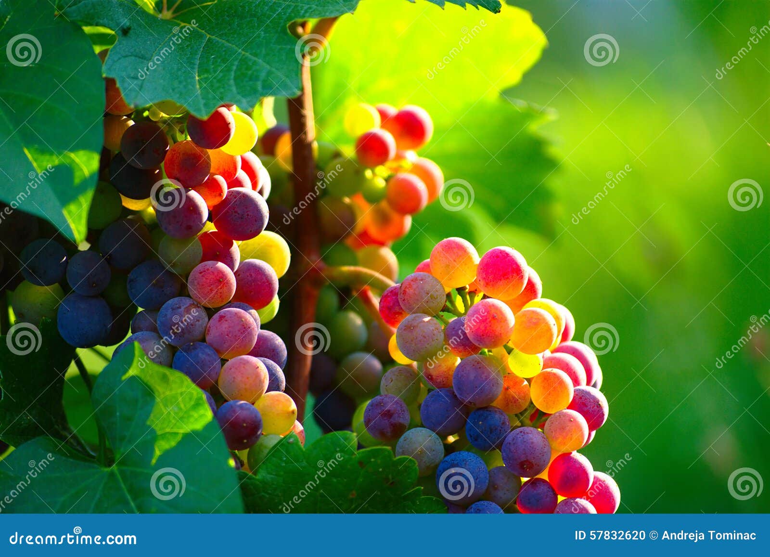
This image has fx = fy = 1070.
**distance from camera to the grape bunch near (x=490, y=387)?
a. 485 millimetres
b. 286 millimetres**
b. 286 millimetres

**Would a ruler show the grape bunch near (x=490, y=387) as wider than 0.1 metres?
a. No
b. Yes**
a. No

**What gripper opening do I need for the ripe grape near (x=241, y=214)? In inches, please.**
0.6 inches

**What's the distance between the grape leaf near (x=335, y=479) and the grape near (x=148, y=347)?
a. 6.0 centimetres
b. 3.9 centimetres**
a. 6.0 centimetres

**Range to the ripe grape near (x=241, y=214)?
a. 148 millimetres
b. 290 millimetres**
b. 290 millimetres

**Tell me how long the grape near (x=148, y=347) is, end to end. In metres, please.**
0.014 metres

